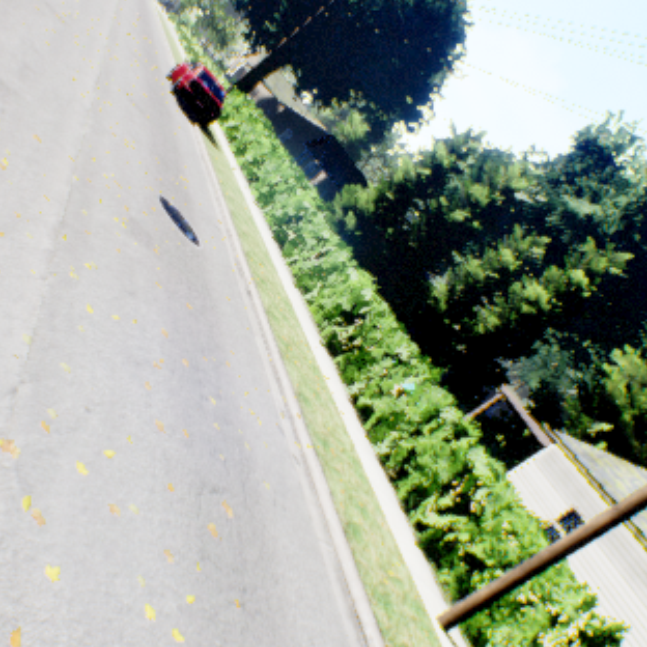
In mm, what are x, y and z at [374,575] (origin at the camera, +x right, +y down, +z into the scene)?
(534, 2873, 7897)

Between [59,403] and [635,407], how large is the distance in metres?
48.7

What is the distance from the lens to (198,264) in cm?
1059

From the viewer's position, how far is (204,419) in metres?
6.59

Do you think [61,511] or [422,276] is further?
[422,276]

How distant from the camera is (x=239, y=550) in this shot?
5.49m

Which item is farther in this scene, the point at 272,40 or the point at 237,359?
the point at 272,40

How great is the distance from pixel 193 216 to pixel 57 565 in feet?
33.0

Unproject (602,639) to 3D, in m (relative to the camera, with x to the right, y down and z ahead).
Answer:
(3.37, 3.87, 8.81)

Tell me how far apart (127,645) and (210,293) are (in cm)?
692

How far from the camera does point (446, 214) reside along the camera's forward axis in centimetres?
4472

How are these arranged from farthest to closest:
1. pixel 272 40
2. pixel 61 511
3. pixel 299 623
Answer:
1. pixel 272 40
2. pixel 299 623
3. pixel 61 511

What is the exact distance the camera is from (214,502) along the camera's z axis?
562 centimetres

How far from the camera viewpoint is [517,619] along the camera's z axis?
9441mm

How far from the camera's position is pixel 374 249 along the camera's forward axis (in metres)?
43.5

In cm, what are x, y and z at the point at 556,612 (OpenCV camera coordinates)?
(315, 396, 978)

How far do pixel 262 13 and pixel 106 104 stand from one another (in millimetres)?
45328

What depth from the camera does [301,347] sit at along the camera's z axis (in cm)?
1326

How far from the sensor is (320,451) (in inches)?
368

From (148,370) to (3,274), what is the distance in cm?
172

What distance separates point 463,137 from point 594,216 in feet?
56.4

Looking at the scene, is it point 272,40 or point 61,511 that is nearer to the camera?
point 61,511

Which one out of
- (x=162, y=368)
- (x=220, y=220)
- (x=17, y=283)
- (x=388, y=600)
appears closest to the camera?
(x=17, y=283)
